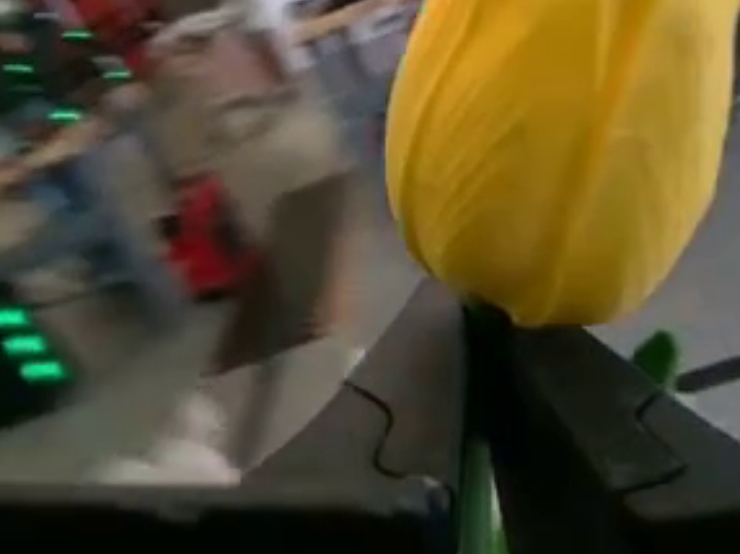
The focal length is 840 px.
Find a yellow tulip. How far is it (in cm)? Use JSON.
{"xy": [562, 86], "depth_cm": 8.0}
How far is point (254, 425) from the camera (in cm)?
236.9
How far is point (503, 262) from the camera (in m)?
0.087
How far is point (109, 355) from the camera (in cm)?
316.2
